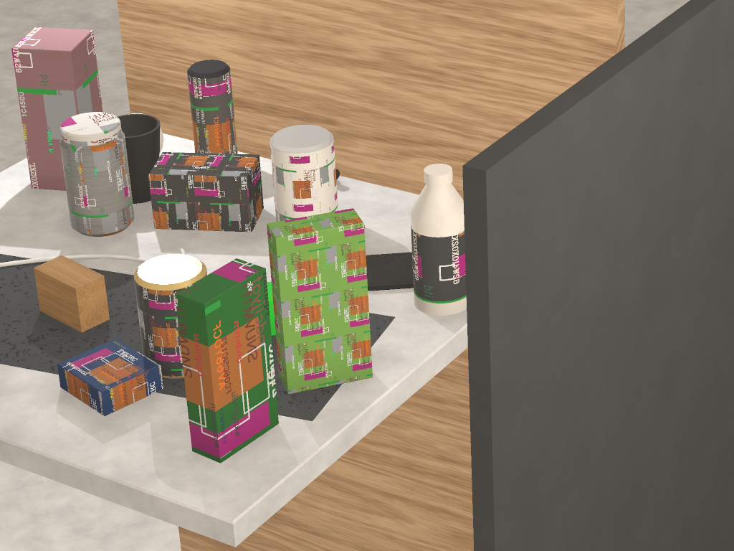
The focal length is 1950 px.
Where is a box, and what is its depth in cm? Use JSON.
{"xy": [54, 94], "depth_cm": 235.3}
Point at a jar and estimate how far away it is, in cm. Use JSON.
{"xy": [96, 173], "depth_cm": 225.3}
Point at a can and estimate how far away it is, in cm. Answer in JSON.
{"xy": [303, 171], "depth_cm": 223.5}
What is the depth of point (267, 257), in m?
2.230
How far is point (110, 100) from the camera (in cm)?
483.4
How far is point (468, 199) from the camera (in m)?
1.444
